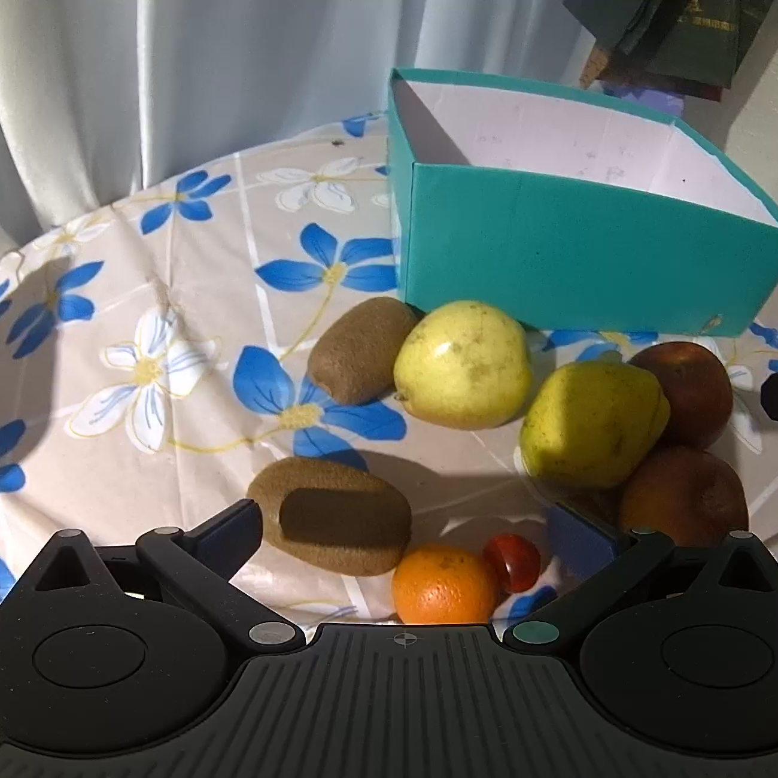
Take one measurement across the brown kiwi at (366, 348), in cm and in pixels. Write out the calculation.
Real span ≈ 6.3 cm
Opposite edges: (328, 393), (405, 304)
Span in the image = sqrt((405 - 328)^2 + (393 - 304)^2) = 118 px
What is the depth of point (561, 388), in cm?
19.0
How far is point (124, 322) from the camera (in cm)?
26.6
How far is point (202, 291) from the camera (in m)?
0.287
